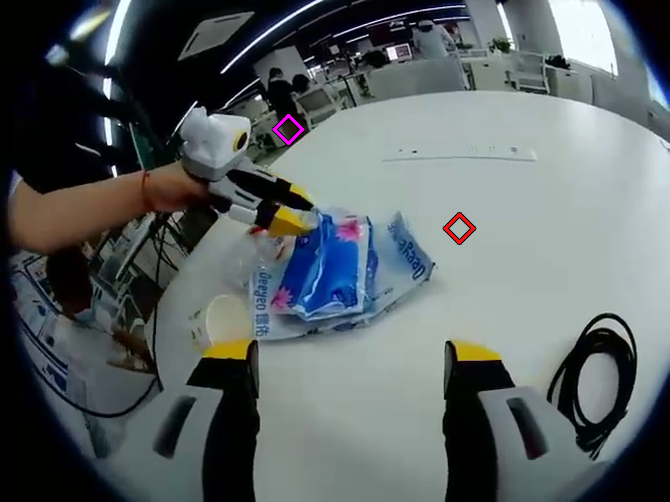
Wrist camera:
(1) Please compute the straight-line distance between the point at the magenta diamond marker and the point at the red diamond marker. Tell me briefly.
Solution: ~3.762 meters
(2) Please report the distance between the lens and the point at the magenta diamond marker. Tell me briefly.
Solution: 3.273 meters.
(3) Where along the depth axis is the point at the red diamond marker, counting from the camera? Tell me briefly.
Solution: It's 0.232 meters away.
